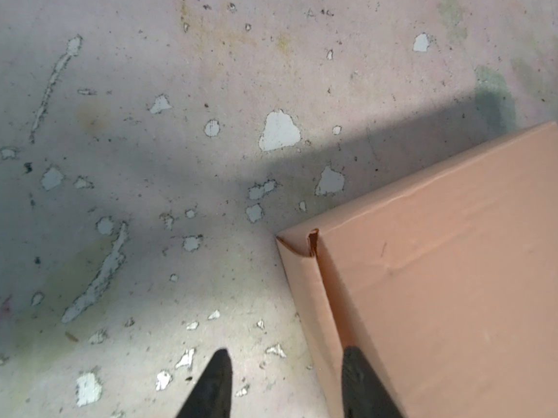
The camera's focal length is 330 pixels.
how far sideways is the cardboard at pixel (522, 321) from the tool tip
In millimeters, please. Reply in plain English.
From here, 90 mm to the right.
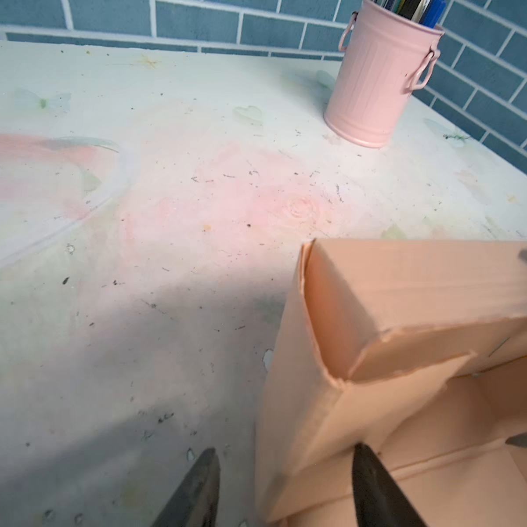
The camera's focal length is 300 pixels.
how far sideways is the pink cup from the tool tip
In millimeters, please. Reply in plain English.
From here, 117 mm to the right.
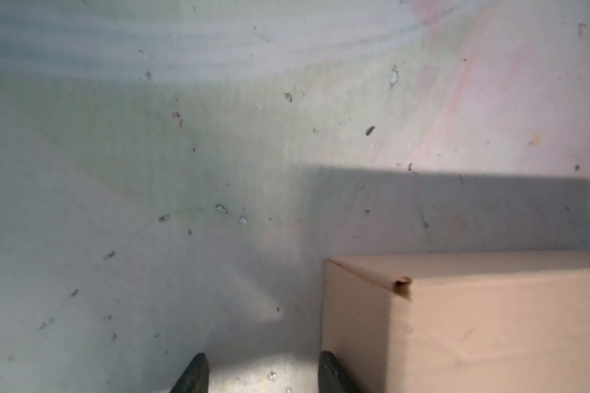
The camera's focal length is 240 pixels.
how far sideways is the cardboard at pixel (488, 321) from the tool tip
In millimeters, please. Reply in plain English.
From here, 76 mm to the right.
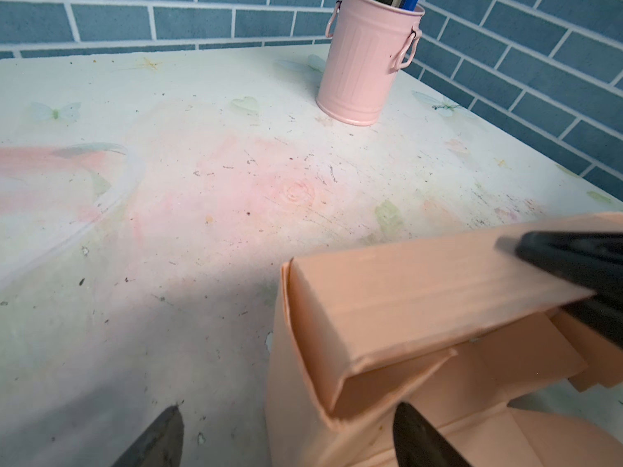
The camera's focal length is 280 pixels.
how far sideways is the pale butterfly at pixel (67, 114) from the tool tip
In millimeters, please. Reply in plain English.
From here, 211 mm to the left.
